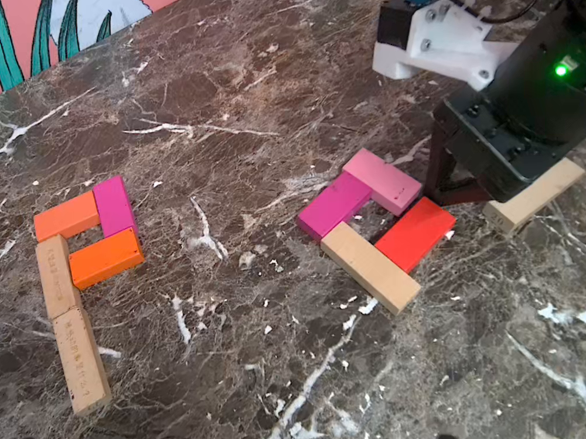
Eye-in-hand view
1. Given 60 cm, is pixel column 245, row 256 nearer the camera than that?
yes
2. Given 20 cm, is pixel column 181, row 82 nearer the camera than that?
no
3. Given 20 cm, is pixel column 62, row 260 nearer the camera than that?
no
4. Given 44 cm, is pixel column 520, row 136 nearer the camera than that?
yes
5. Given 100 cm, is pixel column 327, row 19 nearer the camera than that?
yes
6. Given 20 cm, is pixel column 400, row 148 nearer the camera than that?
no
